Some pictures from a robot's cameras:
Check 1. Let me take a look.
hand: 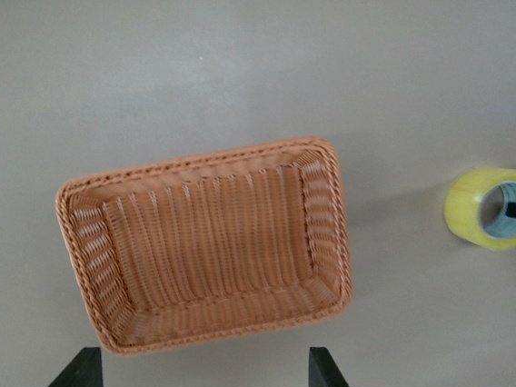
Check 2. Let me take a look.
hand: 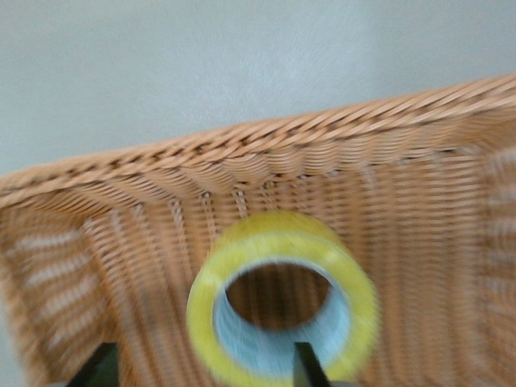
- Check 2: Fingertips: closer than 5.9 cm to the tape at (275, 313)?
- No
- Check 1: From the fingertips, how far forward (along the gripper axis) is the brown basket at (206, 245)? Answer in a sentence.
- It's 33.3 cm.
